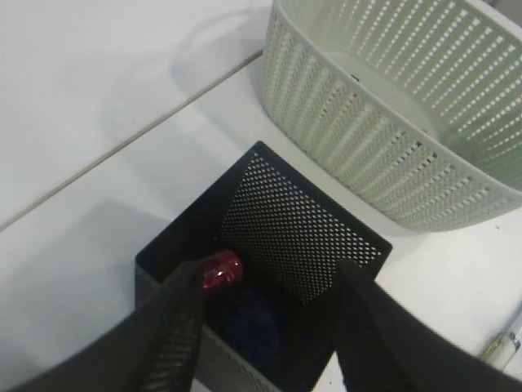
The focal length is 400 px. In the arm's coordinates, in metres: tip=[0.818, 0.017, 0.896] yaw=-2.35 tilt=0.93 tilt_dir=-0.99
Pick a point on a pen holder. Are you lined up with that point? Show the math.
Pen holder: pixel (294, 224)
Where the gripper would land, going straight down: (204, 349)
Error right in the image ≈ 0.027 m
Error up in the image ≈ 0.045 m
Image right, in the arm's axes = (cos(yaw), sin(yaw)) = (cos(-2.35), sin(-2.35)) = (-0.703, -0.711)
Image up, in the arm's axes = (-sin(yaw), cos(yaw)) = (0.711, -0.703)
Move = error right × image right + error up × image up = 0.027 × (-0.703, -0.711) + 0.045 × (0.711, -0.703) = (0.013, -0.051) m
New position = tip + move = (0.818, 0.017) + (0.013, -0.051) = (0.831, -0.034) m
Length of the move = √(0.013² + (-0.051)²) = 0.053 m
Lined up (within 0.02 m)? 0.053 ≥ 0.02, so no
